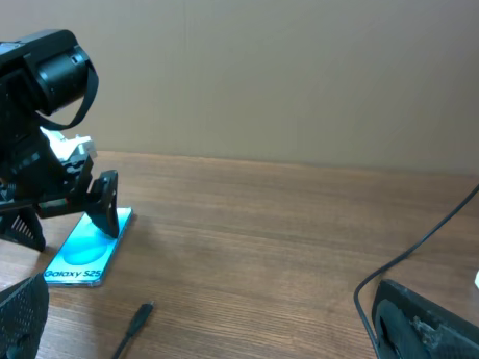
From the wrist camera view, how far is the phone at column 79, row 264 from the fingertips? Reply in plain English.
Answer:
The phone at column 79, row 264 is located 12.7 inches from the end effector's fingertips.
